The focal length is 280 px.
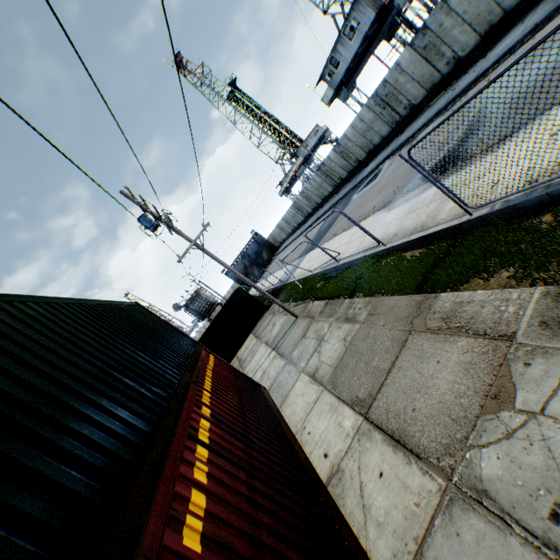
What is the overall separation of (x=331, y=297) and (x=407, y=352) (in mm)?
5947

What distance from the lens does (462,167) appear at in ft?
27.6

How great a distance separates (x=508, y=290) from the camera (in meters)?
4.33

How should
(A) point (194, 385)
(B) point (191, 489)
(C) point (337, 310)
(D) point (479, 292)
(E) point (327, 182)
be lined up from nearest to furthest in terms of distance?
(B) point (191, 489)
(D) point (479, 292)
(A) point (194, 385)
(C) point (337, 310)
(E) point (327, 182)

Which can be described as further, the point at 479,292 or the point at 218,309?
the point at 218,309

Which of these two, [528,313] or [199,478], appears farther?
[528,313]

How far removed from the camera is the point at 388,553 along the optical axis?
3.46 metres

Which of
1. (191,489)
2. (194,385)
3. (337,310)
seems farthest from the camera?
(337,310)

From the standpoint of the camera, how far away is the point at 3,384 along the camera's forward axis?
92.5 inches

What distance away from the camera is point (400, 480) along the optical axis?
392 cm

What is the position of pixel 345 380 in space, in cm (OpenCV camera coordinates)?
(156, 239, 668)

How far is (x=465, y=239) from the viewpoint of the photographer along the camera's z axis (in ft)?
20.4

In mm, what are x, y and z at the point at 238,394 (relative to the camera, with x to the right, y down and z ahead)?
(-1134, 3114, 7637)

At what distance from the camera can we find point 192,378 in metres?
5.82

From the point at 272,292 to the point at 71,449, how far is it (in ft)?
83.1

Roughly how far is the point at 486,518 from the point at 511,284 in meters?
3.36

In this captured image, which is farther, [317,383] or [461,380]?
[317,383]

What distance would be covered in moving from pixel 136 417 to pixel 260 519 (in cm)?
174

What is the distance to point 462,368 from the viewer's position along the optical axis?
4176 millimetres

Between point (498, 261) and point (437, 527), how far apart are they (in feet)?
14.0

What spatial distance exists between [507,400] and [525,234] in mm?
3107

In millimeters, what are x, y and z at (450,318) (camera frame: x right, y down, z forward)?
(3046, 697, 5012)

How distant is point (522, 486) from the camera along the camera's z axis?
2777 millimetres
